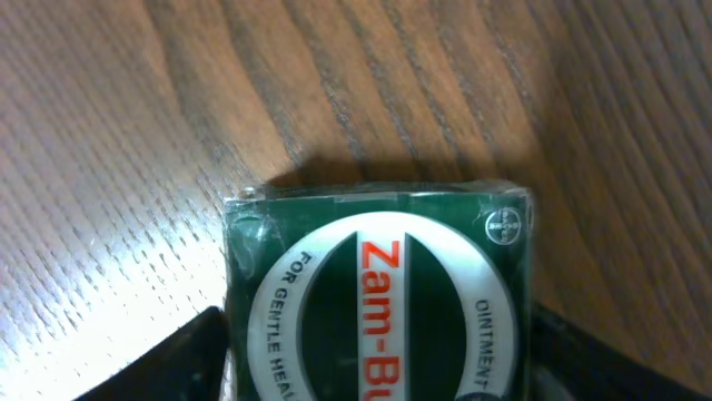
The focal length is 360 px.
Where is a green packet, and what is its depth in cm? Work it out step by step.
Position in the image: (379, 267)
Endpoints: (228, 291), (528, 291)
Span in pixels = 528 - 228 = 300 px
Actual span ~ 6.1 cm
Depth = focal length * actual span / span in pixels = 360 * 6.1 / 300 = 7.3 cm
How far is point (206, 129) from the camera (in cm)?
9.5
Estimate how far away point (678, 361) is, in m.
0.099
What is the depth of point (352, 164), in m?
0.096
